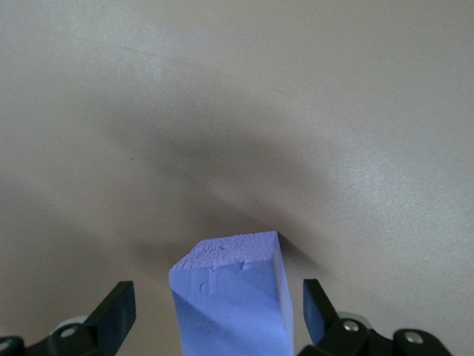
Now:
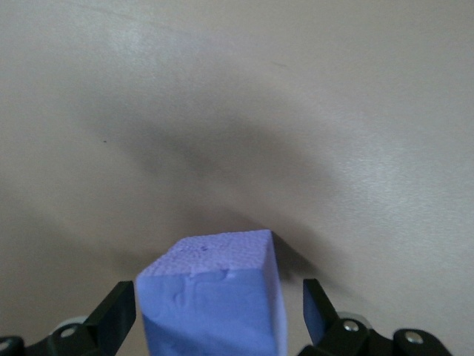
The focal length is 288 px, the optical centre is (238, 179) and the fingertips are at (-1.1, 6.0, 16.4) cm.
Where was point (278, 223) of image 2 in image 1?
[281, 224]
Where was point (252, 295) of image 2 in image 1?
[264, 282]
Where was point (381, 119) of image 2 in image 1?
[367, 135]
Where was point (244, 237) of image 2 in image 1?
[255, 238]
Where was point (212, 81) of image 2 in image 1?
[224, 106]
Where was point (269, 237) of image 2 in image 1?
[275, 237]
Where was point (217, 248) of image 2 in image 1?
[232, 247]
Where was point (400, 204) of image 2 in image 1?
[386, 206]
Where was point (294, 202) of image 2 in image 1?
[295, 206]
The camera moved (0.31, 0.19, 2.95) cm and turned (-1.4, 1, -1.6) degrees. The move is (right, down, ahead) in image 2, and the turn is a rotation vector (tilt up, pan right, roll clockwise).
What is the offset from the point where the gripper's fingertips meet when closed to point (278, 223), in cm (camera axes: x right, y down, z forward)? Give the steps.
Same point in image 1: (281, 224)
Lens distortion: small
Corrected for the turn = (281, 224) rotated by (1.4, -1, 1.6) degrees = (275, 218)
Parallax in y = 218 - 223 = -5 px, too small to triangulate
Estimated depth ≈ 16.9 cm
Right of the camera = (x - centre x) * depth / focal length = (278 - 238) * 16.9 / 288 = 2.3 cm
Down from the camera = (y - centre y) * depth / focal length = (223 - 179) * 16.9 / 288 = 2.6 cm
From the fingertips = (right, down, depth) - fingertips = (2.3, 2.6, 16.9) - (-1.1, 6.0, 16.4) = (3.4, -3.4, 0.5) cm
Between the fingers? no
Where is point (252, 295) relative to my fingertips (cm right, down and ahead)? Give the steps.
Same point in image 1: (264, 282)
Lens distortion: small
Corrected for the turn = (264, 282) rotated by (1.4, -1, 1.6) degrees = (256, 275)
Parallax in y = 275 - 295 = -20 px
Pixels from centre = 275 - 179 = 96 px
Depth = (focal length * move down - pixels from centre * move ahead) / parallax = (288 * 0.19 - 96 * 2.95) / (-20) = (54.72 - 283.2) / (-20) = -228.48 / (-20) = 11.4 cm
Right of the camera = (x - centre x) * depth / focal length = (252 - 238) * 11.4 / 288 = 0.6 cm
Down from the camera = (y - centre y) * depth / focal length = (295 - 179) * 11.4 / 288 = 4.6 cm
From the fingertips = (right, down, depth) - fingertips = (0.6, 4.6, 11.4) - (-1.1, 6.0, 16.4) = (1.7, -1.4, -5.0) cm
Between the fingers? no
